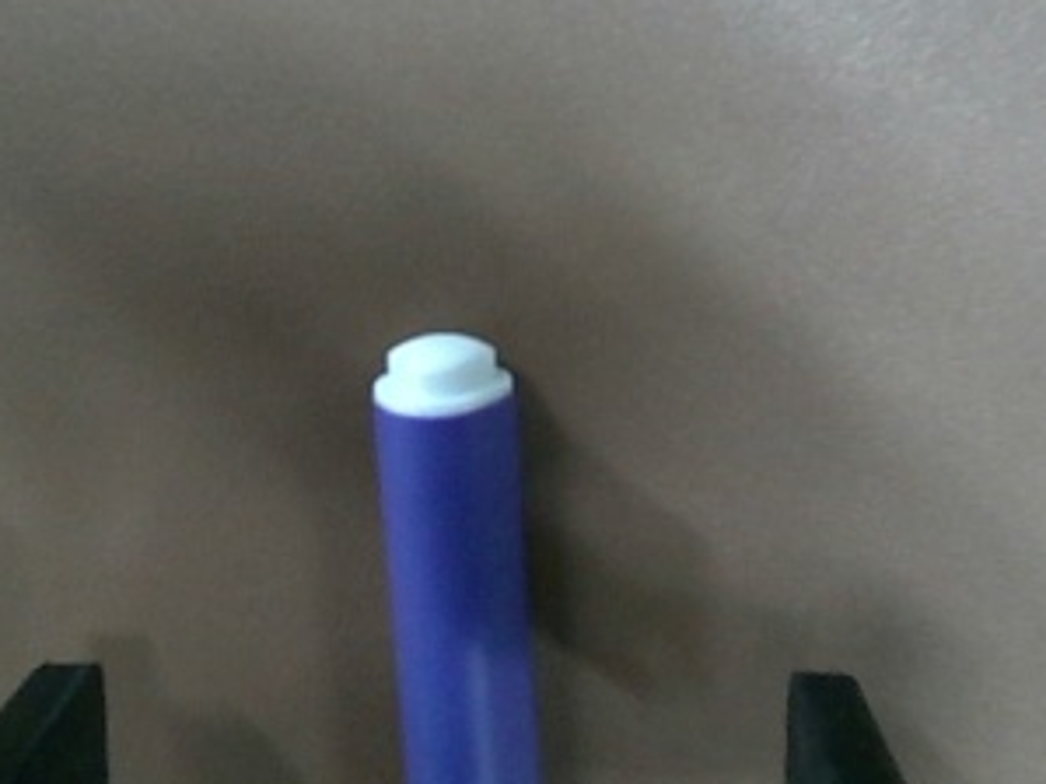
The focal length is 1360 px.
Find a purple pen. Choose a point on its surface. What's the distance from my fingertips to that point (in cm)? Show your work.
Where the fingertips would meet: at (447, 720), depth ≈ 16.4 cm
Purple pen: at (456, 701), depth ≈ 15.0 cm
Forward = object depth - fingertip depth = 15.0 - 16.4 = -1.4 cm
Right of the fingertips ≈ 0.2 cm
Down from the fingertips ≈ -0.8 cm
Distance = √(forward² + right² + down²) = √((-1.4)² + 0.2² + (-0.8)²) = 1.6 cm
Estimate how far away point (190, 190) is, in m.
0.152
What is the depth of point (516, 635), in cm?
15.2
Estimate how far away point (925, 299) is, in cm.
15.2
